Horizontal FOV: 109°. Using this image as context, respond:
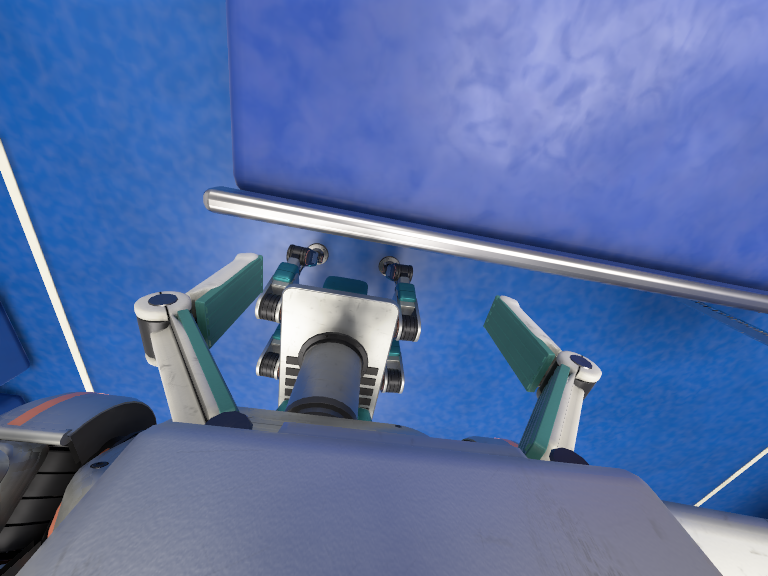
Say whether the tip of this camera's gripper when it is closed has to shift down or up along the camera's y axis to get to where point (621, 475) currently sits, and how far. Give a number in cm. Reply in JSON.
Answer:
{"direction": "down", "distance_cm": 3.4}

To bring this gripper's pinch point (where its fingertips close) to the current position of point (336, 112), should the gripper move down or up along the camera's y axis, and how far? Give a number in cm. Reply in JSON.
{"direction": "up", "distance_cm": 17.3}

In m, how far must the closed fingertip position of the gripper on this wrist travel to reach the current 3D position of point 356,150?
0.180

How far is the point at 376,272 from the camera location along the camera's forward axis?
1259 mm

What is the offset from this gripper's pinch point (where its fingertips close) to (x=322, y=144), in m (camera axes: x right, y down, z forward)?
(-0.060, -0.148, 0.103)

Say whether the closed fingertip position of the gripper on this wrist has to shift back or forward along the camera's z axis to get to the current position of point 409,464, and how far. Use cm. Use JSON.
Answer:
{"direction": "back", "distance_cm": 12.5}

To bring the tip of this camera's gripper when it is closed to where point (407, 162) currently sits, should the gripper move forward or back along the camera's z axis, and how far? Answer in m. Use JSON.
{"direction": "forward", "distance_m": 0.111}

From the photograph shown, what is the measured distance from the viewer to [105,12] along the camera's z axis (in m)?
0.851

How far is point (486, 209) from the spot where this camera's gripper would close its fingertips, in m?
0.201

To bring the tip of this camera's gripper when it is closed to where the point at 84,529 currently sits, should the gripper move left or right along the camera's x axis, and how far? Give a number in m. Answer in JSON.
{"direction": "left", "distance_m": 0.034}

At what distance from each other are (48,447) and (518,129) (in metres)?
0.584

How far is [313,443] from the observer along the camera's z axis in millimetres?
48

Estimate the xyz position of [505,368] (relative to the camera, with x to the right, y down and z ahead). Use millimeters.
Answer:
(686, 454, 1534)

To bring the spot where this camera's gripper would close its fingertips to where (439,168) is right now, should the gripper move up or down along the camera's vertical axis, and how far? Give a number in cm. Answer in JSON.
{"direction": "up", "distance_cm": 12.9}

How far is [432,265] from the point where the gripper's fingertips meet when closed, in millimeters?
1105

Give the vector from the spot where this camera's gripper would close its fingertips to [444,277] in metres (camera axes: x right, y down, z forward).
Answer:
(0.286, -0.052, 1.105)

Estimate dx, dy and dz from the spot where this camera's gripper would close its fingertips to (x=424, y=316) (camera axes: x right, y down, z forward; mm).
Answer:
(206, 141, 1198)

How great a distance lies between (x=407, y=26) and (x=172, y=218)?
50.10 inches

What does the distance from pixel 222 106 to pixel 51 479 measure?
110.8 cm

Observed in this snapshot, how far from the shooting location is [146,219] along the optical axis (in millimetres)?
1132
